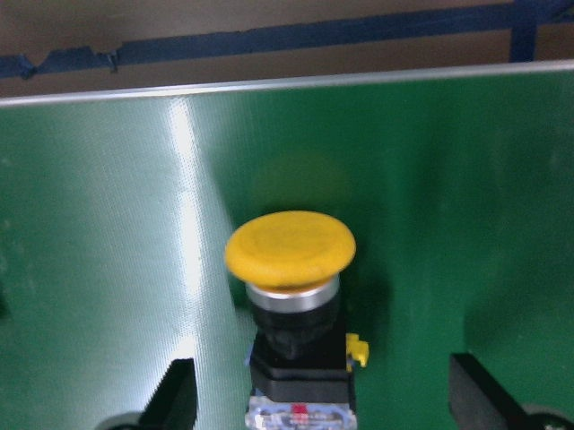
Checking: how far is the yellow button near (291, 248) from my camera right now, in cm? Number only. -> 12
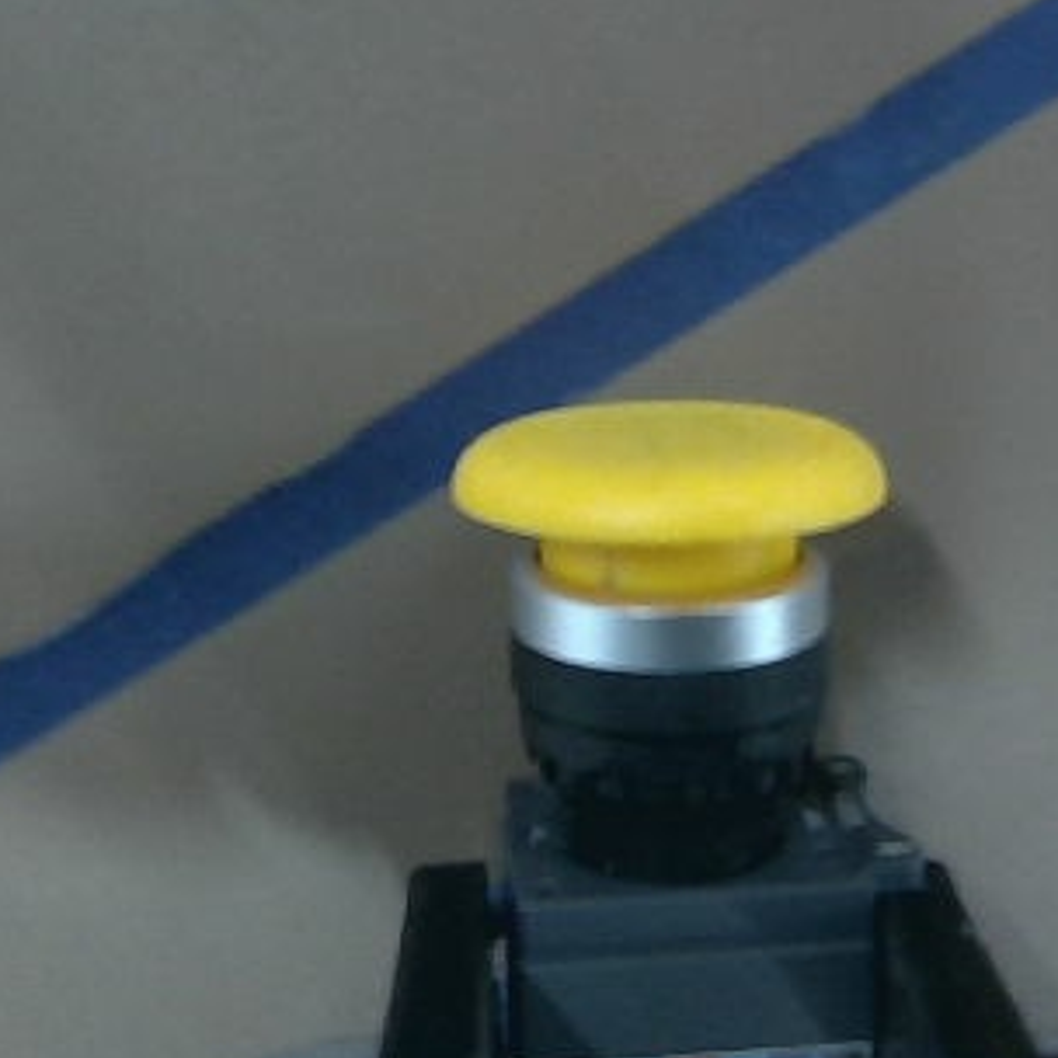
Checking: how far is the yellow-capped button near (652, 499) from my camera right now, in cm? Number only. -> 14
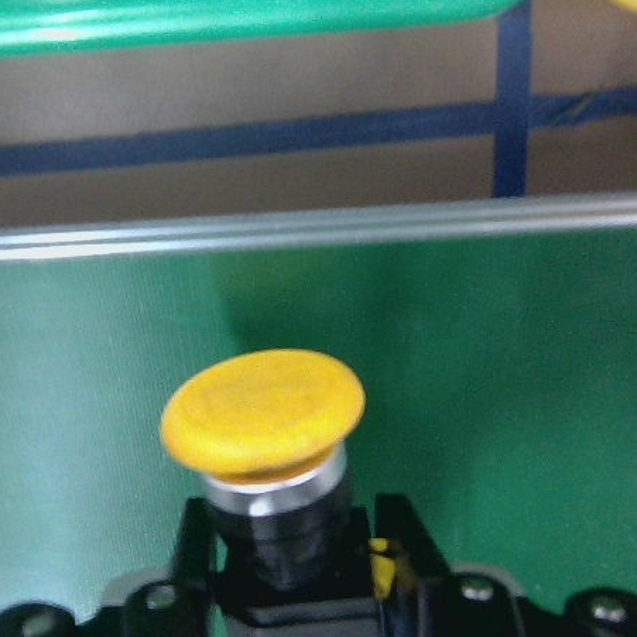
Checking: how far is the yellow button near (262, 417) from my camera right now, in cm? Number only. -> 12
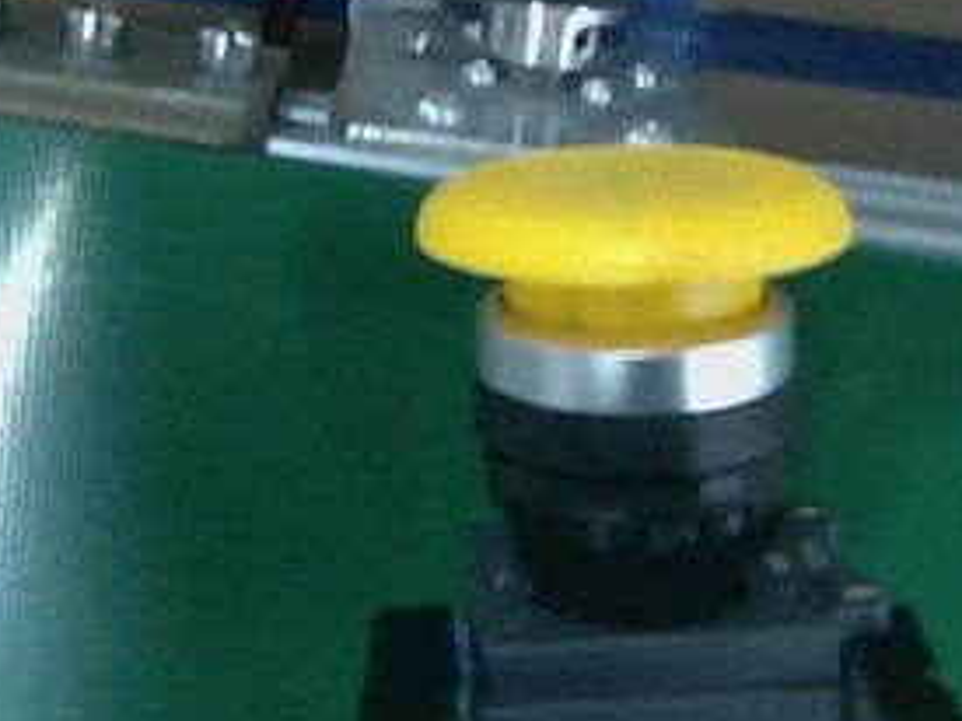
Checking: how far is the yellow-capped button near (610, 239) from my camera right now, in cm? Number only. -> 15
